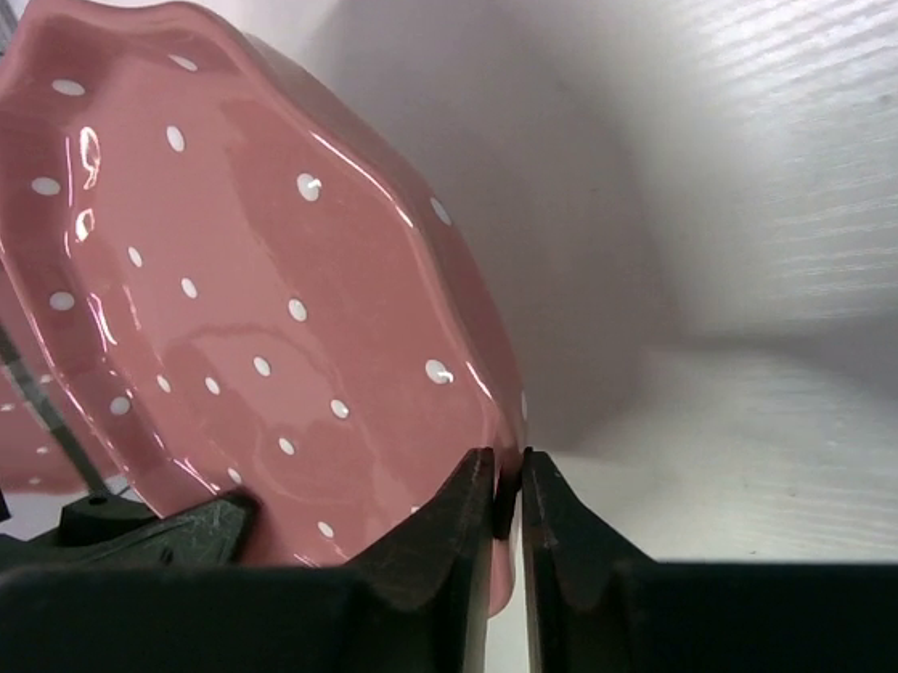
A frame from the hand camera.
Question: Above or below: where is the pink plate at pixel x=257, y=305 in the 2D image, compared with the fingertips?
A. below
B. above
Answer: B.

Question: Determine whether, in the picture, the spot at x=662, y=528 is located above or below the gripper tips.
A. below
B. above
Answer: A.

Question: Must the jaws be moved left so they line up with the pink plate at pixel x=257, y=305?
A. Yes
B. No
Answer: A.

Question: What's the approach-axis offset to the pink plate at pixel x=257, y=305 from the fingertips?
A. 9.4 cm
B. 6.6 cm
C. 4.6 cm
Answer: C.

